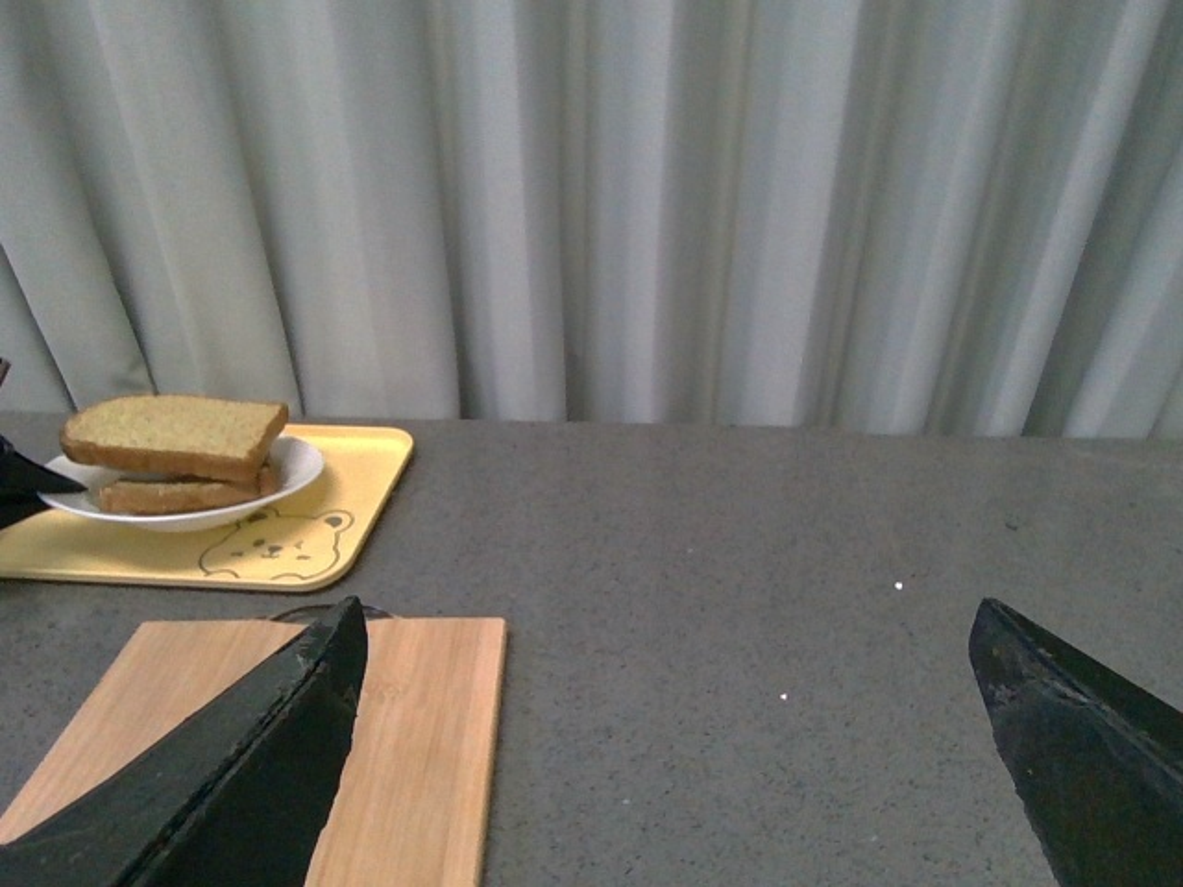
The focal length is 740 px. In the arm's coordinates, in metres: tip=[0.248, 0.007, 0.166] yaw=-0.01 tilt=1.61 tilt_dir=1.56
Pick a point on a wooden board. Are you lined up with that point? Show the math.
Wooden board: pixel (409, 817)
Going straight down, the gripper lands: below the image
Error right in the image ≈ -0.104 m
Error up in the image ≈ 0.152 m
Image right, in the arm's axes = (cos(yaw), sin(yaw)) = (cos(-0.01), sin(-0.01)) = (1.000, -0.010)
Image up, in the arm's axes = (-sin(yaw), cos(yaw)) = (0.010, 1.000)
Move = error right × image right + error up × image up = -0.104 × (1.000, -0.010) + 0.152 × (0.010, 1.000) = (-0.102, 0.153) m
Goal = tip + move = (0.248, 0.007) + (-0.102, 0.153) = (0.146, 0.160) m
Distance to move = √((-0.102)² + 0.153²) = 0.184 m
Lined up (within 0.02 m)? 0.184 ≥ 0.02, so no
